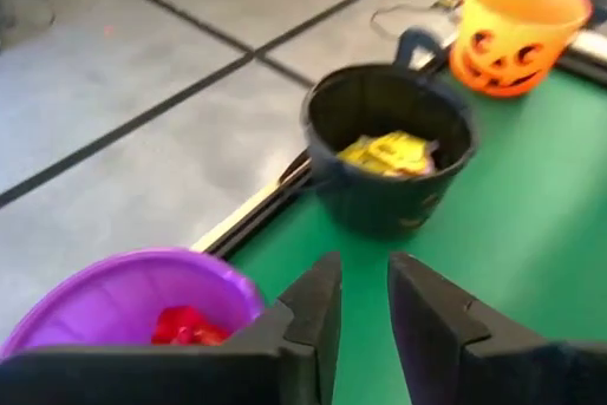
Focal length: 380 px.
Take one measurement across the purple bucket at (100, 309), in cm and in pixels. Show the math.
Real span ≈ 14.4 cm
Edges: (31, 310), (254, 285)
Span in the image = sqrt((254 - 31)^2 + (310 - 285)^2) = 224 px
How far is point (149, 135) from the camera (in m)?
1.74
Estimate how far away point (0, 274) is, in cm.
130.0
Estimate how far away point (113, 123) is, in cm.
177.5
